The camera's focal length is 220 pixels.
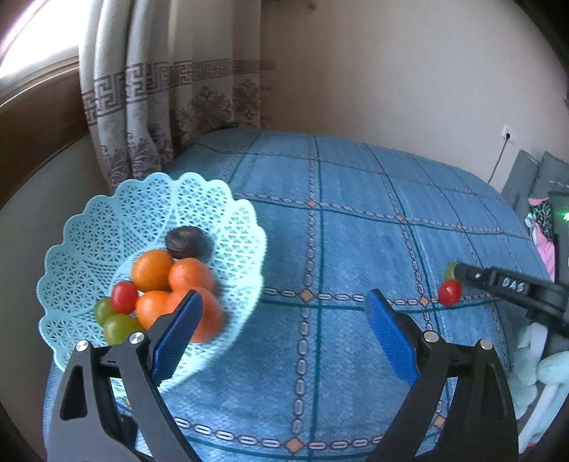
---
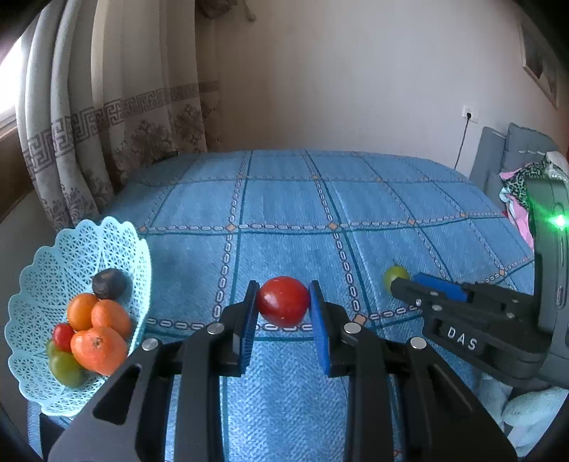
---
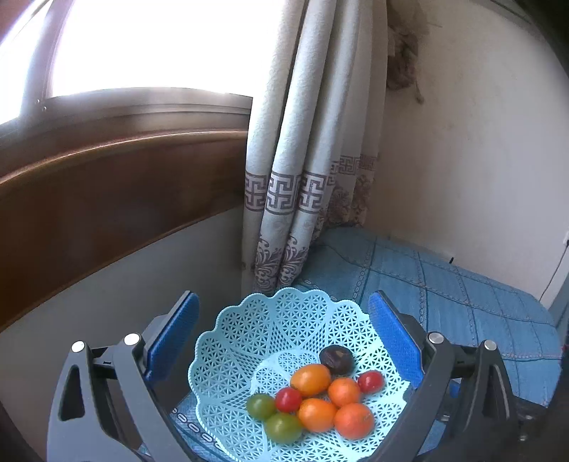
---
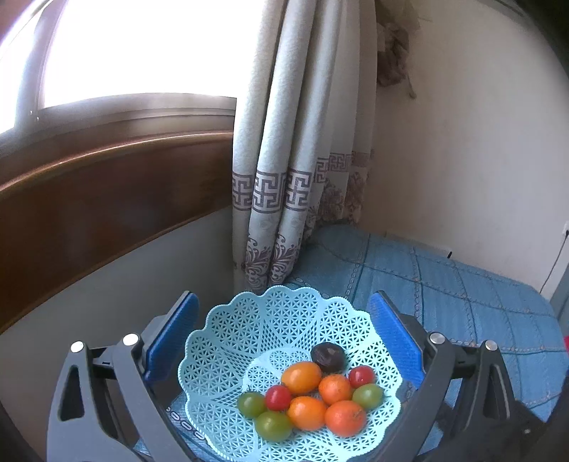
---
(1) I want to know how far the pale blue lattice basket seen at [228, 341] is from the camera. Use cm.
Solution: 21.9 cm.
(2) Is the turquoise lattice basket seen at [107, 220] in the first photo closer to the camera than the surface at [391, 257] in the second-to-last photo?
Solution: Yes.
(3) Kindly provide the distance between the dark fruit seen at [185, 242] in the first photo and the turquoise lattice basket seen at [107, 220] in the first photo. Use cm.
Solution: 10.9 cm.
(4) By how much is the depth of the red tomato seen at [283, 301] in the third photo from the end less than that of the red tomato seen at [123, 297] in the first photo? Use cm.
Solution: 2.6 cm.
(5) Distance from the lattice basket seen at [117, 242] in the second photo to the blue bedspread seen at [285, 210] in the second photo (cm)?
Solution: 21.3 cm.
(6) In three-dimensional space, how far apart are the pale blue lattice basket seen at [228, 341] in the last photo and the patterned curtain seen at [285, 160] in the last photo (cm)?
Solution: 21.5 cm.
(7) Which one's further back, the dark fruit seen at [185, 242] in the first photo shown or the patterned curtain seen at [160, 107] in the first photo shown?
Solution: The patterned curtain.
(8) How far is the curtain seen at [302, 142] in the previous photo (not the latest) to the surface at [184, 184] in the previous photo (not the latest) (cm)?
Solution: 14.2 cm.
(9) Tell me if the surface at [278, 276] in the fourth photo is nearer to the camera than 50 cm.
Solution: Yes.
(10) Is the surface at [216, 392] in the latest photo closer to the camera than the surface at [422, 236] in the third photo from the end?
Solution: Yes.
